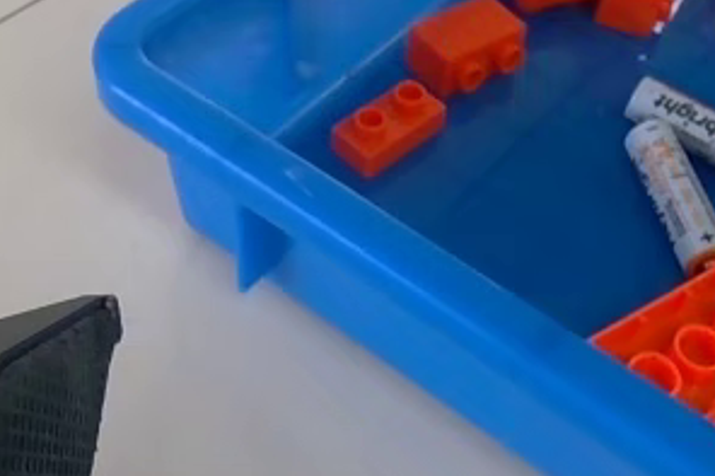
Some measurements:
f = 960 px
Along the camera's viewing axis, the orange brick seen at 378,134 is 24.5 cm out.
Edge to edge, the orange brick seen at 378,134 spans 1.6 cm.
